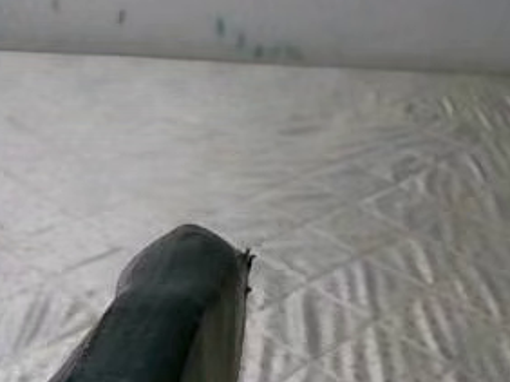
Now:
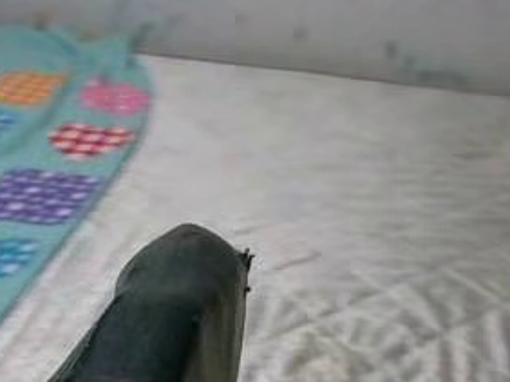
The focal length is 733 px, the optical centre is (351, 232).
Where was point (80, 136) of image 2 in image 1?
out of view
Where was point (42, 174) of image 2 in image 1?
out of view
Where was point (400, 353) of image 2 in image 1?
hidden
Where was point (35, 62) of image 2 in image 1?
out of view
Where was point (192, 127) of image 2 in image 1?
out of view
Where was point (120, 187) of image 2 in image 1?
out of view
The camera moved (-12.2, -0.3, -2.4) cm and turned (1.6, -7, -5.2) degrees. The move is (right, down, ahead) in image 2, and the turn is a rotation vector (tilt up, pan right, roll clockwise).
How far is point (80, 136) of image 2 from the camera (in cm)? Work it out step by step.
Same point in image 1: out of view, so can't triangulate
Estimated depth ≈ 109.7 cm
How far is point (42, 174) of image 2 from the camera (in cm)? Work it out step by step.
Same point in image 1: out of view, so can't triangulate
Estimated depth ≈ 98.5 cm
